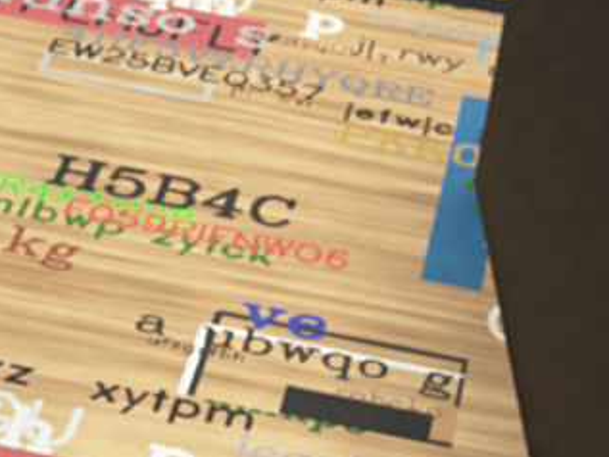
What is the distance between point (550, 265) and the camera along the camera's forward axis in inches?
27.85

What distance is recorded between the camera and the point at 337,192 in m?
0.83

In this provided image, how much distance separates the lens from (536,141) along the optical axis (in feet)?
2.42

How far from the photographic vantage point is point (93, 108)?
0.86m

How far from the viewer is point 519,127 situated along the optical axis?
0.77 meters
